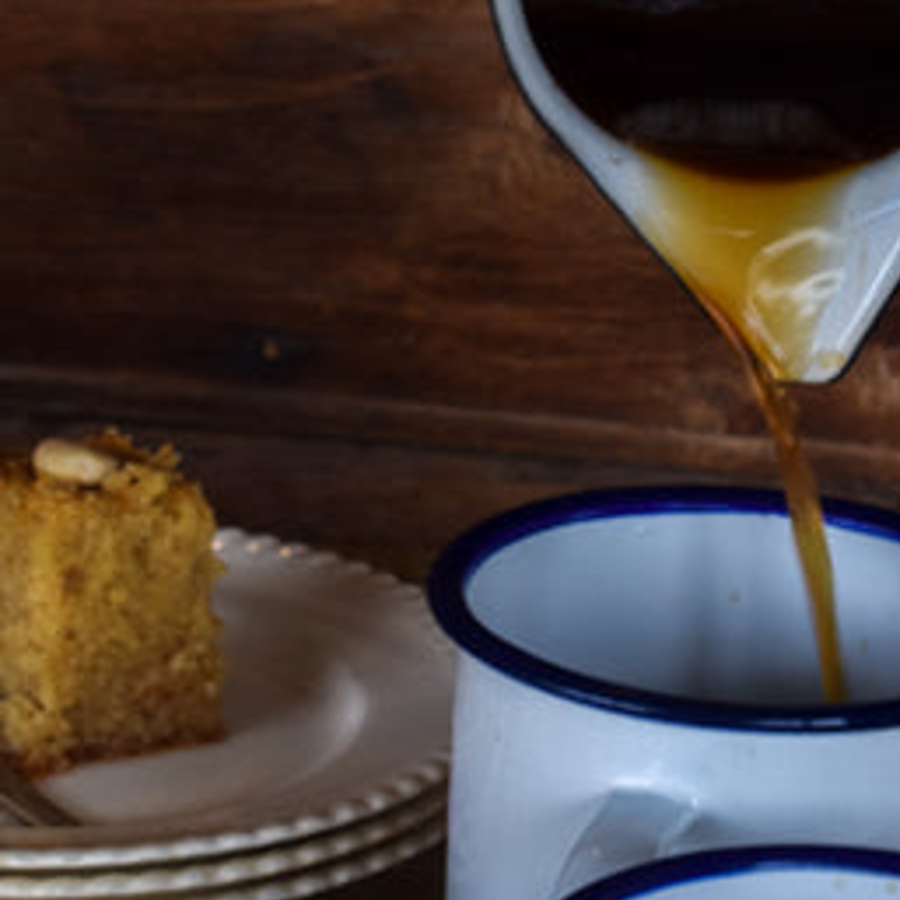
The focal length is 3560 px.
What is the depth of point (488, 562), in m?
0.529
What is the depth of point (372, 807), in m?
0.568
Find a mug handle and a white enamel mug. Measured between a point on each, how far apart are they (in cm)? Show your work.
Mug handle: at (628, 835), depth ≈ 46.7 cm
White enamel mug: at (705, 712), depth ≈ 46.8 cm
Gap across the image ≈ 1.9 cm
Depth gap = 46.8 − 46.7 = 0.1 cm
Distance = √(gap across the image² + depth gap²) = √(1.9² + 0.1²) = 1.9 cm
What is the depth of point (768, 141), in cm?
52.3
